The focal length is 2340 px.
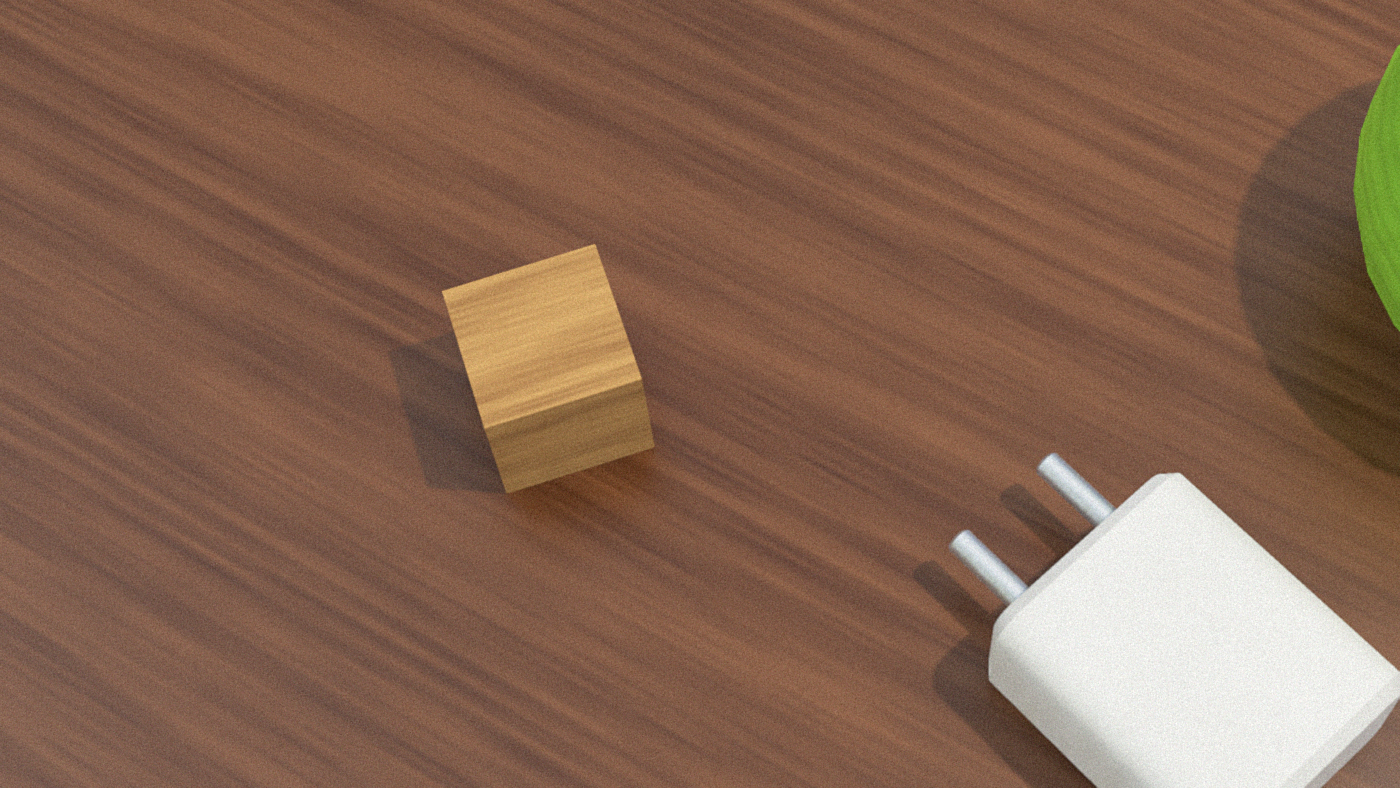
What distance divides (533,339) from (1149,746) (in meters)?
0.11

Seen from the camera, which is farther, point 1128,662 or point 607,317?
point 607,317

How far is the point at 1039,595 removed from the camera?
1.126ft

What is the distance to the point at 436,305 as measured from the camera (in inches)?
15.74

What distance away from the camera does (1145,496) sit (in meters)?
0.35

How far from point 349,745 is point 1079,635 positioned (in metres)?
0.12

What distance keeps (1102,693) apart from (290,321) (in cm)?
15.3

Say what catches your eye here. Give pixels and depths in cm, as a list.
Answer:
- cube [550,368]: 36.5 cm

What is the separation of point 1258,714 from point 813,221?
0.389 feet

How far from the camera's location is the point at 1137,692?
336mm

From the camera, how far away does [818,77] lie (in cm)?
41.5

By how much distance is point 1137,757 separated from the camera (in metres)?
0.33

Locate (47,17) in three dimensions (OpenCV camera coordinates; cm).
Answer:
(-12.0, -6.9, 43.1)

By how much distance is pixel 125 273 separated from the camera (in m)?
0.41

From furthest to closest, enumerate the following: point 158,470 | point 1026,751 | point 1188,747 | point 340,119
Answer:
point 340,119 → point 158,470 → point 1026,751 → point 1188,747

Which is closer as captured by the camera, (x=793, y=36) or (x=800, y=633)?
(x=800, y=633)

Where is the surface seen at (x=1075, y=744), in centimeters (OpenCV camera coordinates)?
(5.6, 5.2, 34.6)

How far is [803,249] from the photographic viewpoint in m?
0.40
